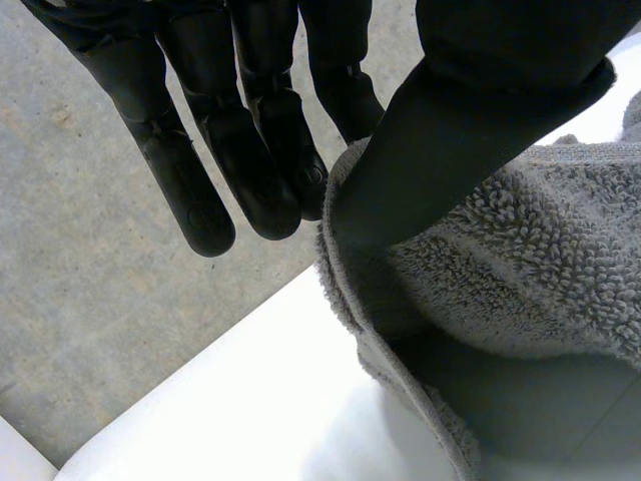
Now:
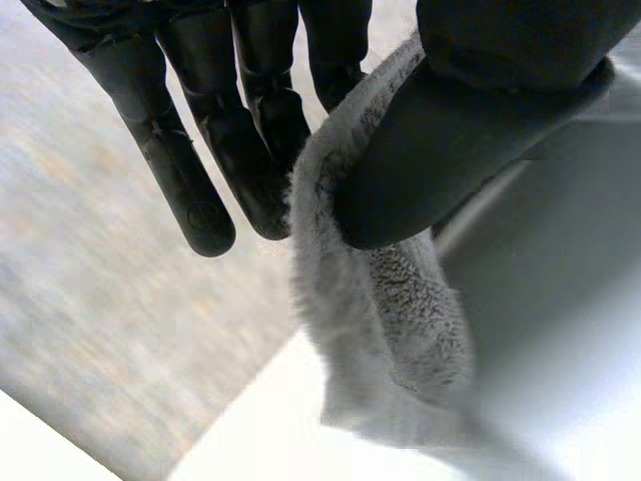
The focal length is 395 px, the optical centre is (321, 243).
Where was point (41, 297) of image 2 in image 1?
out of view
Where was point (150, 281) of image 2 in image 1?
[91, 246]
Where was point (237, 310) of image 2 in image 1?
[176, 289]
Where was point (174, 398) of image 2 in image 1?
[98, 367]
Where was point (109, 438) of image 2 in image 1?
[22, 398]
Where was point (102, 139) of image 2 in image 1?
[64, 98]
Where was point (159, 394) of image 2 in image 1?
[83, 361]
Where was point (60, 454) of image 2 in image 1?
out of view
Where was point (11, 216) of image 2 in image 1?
out of view
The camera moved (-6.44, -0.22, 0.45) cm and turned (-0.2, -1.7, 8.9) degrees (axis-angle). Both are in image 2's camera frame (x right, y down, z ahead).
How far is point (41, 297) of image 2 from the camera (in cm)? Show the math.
Match in image 1: out of view, so can't triangulate
Depth ≈ 54.9 cm
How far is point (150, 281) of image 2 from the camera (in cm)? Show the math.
Match in image 1: (91, 246)
Lens distortion: small
Without the rotation = (91, 246) rotated by (0.2, 1.7, -8.9) degrees = (109, 279)
Shift in x = 109 - 150 = -41 px
Pixels from centre = 109 - 321 = -212 px
Depth = (focal length · move right - pixels from centre · move ahead) / shift = (395 · (-6.44) - (-212) · 0.45) / (-41) = (-2543.8 - (-95.4)) / (-41) = -2448.4 / (-41) = 59.7 cm
